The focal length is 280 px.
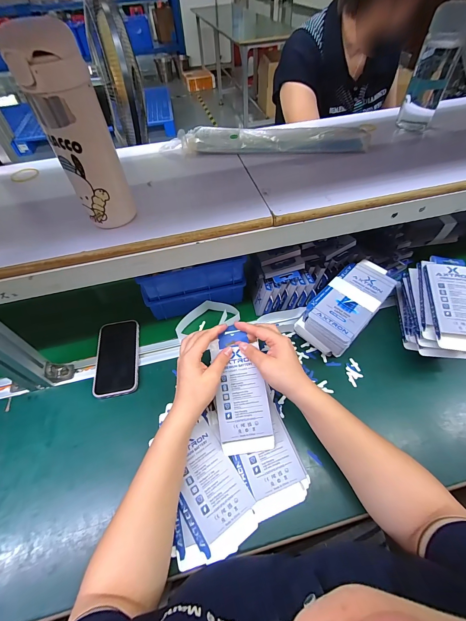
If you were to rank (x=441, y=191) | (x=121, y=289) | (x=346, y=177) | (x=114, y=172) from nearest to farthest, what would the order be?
1. (x=114, y=172)
2. (x=441, y=191)
3. (x=346, y=177)
4. (x=121, y=289)

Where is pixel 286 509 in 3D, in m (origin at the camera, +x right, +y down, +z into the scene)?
(0.071, 0.267, 0.372)

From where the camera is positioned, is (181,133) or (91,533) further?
(181,133)

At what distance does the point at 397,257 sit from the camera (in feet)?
1.85

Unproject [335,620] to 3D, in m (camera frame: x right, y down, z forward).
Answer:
(0.028, 0.085, 0.076)

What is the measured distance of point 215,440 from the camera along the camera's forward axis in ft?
1.38

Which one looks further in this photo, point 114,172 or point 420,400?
point 420,400

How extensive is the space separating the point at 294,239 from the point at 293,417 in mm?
297

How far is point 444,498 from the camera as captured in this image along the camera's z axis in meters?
0.32

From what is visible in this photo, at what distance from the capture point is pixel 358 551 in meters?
0.28

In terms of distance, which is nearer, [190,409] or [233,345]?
[190,409]

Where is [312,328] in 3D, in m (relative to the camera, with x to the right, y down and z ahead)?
(0.137, 0.031, 0.477)

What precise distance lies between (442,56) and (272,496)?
0.70 meters

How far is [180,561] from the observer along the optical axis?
34.4cm

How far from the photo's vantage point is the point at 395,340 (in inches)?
20.48

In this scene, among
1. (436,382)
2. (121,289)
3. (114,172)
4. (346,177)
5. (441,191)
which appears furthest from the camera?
(121,289)

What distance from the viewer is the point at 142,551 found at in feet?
1.00

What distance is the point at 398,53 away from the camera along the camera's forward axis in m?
0.79

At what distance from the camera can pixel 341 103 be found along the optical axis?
0.83 m

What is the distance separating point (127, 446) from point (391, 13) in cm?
109.6

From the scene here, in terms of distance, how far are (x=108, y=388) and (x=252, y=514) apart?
29.0 centimetres

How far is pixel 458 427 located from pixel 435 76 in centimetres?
54.7

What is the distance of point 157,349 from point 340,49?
0.93m
